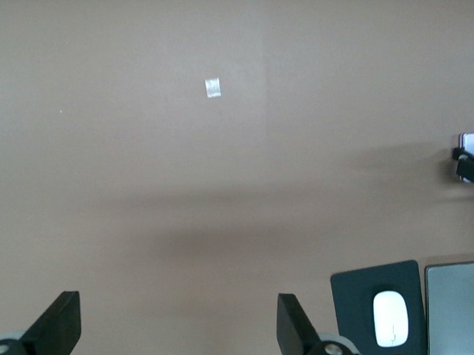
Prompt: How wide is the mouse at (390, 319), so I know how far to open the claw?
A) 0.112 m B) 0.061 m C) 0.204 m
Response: B) 0.061 m

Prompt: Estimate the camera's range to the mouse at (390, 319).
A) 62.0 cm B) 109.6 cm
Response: A) 62.0 cm

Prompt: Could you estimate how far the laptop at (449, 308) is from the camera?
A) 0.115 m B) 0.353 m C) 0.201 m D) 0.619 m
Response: D) 0.619 m

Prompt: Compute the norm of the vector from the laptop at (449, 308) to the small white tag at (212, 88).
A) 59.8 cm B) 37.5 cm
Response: A) 59.8 cm

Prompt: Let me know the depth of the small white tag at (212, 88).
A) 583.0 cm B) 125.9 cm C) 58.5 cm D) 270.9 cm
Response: C) 58.5 cm

